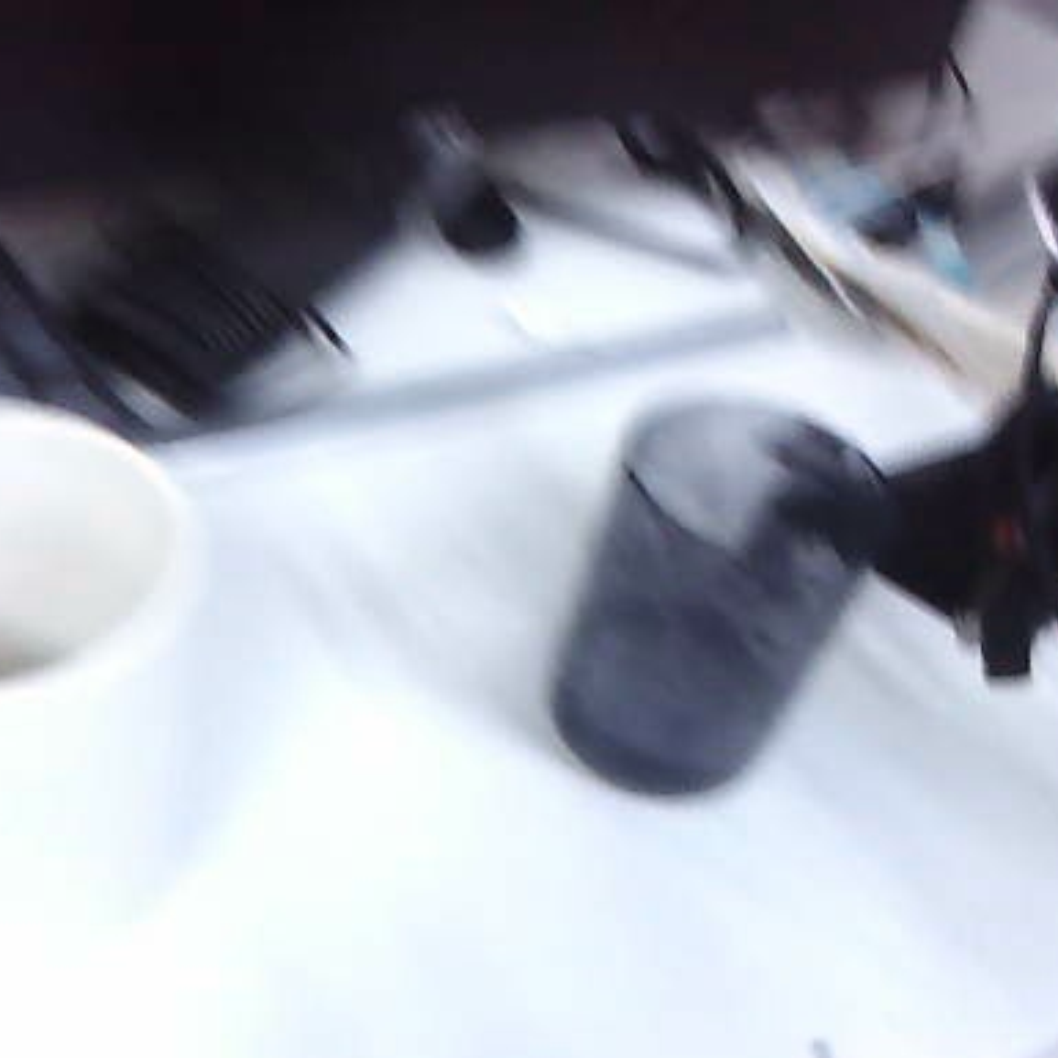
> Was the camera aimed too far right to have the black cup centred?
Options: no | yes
no
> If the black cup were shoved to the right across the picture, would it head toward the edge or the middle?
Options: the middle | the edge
the edge
